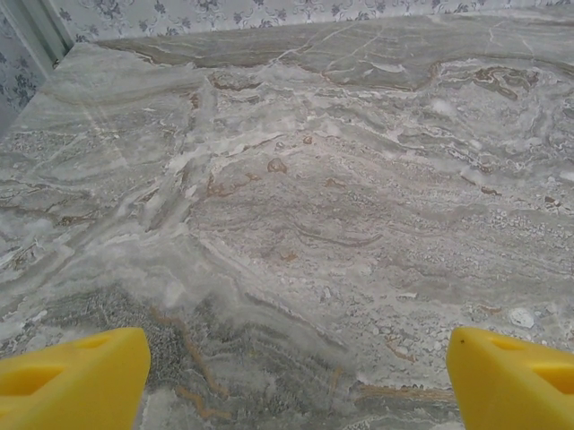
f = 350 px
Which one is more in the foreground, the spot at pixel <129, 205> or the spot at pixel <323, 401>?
spot at pixel <323, 401>
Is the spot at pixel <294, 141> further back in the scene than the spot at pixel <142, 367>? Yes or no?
yes
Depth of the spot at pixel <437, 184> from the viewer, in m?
0.222
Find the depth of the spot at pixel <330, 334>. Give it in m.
0.168
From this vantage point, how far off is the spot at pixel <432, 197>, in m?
0.215
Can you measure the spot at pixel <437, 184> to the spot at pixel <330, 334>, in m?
0.120
